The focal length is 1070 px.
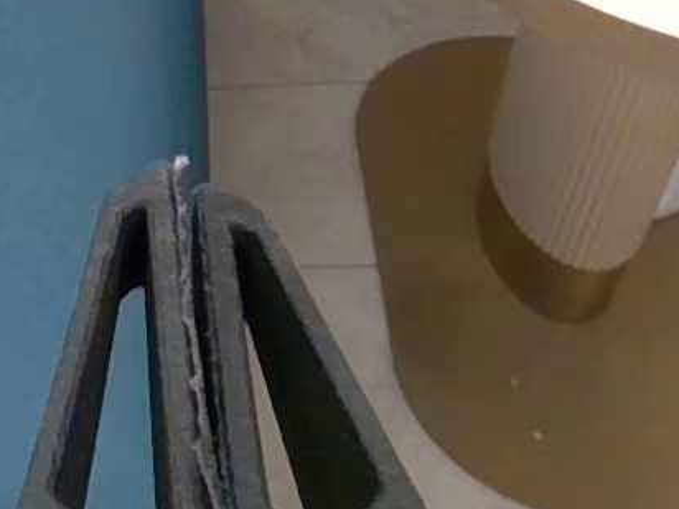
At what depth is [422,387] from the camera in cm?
117.6

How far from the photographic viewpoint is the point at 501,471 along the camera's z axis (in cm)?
112.3

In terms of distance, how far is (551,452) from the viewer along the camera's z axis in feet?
3.754

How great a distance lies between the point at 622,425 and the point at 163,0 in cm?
65.2

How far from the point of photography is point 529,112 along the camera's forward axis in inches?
44.11

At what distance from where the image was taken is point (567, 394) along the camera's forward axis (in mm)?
1194

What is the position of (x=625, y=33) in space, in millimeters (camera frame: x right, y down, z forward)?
(91, -75, 397)

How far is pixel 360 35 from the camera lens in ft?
5.092

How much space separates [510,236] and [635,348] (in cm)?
17.3

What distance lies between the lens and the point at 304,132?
1.408 m

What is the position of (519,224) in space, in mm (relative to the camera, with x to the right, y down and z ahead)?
(175, -31, 1200)

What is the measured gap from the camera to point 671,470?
115.0cm

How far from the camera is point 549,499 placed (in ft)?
3.645

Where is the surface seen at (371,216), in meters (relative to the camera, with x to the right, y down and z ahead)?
(0.028, -0.046, 1.326)
